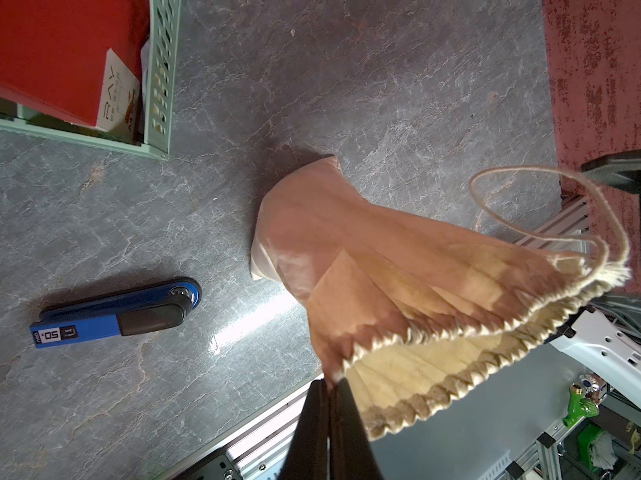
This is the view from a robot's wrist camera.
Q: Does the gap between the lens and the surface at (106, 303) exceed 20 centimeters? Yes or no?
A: Yes.
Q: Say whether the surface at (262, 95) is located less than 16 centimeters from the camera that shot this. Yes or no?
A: No.
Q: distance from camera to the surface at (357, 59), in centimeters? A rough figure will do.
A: 37 centimeters.
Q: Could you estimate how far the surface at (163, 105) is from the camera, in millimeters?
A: 278 millimeters.
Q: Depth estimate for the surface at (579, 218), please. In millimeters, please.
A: 574 millimeters.
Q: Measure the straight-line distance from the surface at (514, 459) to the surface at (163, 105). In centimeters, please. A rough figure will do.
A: 97 centimeters.
